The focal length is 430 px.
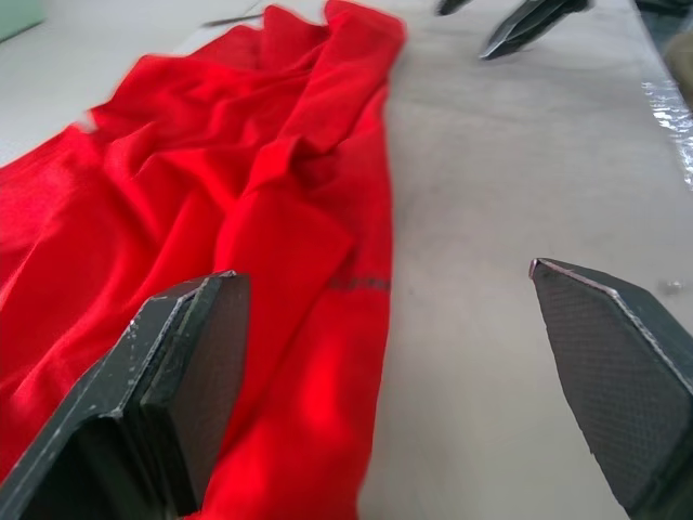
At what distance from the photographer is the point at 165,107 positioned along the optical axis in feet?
0.83

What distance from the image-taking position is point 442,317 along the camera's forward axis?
0.515 ft

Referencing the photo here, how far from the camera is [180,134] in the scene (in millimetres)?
212

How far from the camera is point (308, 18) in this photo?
0.35m

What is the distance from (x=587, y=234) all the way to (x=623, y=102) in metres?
0.13

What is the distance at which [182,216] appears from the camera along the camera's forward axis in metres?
0.18

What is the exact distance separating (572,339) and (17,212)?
0.770ft

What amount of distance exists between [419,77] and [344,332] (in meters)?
0.21

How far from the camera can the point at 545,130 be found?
0.24 m

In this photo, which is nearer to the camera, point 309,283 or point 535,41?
point 309,283

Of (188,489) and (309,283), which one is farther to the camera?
(309,283)

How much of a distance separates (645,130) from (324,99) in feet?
0.60

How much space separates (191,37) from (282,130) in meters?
0.19

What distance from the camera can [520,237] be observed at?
0.609 ft

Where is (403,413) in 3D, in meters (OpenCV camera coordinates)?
(0.017, 0.047, 0.130)

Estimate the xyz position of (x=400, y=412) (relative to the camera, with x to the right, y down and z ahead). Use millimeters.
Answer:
(16, 47, 130)

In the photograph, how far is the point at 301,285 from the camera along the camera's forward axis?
0.15 meters

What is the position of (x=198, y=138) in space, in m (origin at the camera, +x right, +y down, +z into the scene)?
(-0.073, -0.060, 0.209)

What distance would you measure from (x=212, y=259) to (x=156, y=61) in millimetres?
180

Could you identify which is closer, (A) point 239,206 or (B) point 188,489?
(B) point 188,489

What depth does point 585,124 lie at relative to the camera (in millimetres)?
244

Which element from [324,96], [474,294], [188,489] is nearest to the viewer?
[188,489]

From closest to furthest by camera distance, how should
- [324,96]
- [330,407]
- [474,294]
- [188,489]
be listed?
[188,489] → [330,407] → [474,294] → [324,96]
